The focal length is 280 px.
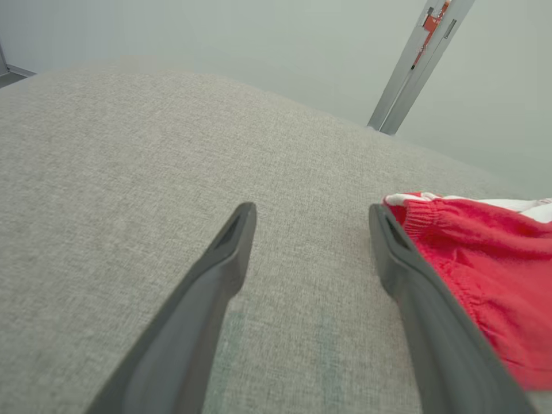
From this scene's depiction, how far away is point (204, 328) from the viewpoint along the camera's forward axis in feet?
0.222

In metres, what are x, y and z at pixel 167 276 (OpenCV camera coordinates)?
(-0.058, 0.037, 0.157)

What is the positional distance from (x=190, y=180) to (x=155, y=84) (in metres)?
0.159

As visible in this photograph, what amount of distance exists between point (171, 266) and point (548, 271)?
0.285 metres

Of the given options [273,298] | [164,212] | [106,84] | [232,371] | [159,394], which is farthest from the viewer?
[106,84]

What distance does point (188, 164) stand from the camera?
21.9 centimetres

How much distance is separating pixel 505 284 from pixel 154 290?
0.730ft

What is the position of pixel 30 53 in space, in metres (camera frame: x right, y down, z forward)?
(-0.666, -0.415, 0.769)

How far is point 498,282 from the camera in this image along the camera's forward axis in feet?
0.575

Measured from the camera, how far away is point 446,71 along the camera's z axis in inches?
20.97

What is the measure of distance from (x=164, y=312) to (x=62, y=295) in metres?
0.110

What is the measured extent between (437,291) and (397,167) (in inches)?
9.56

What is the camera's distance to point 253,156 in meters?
0.242

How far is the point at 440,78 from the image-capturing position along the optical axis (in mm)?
545

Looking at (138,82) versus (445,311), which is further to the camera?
(138,82)

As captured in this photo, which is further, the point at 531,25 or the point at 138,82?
the point at 531,25

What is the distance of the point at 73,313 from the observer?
0.138 m

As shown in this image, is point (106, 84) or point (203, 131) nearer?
point (203, 131)

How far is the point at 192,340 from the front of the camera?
0.210 feet

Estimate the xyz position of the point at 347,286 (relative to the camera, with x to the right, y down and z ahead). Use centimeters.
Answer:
(4.5, 4.9, 17.1)

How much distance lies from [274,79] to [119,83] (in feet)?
1.382

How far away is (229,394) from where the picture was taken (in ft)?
0.416

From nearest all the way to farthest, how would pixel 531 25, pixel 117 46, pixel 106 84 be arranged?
pixel 106 84
pixel 531 25
pixel 117 46
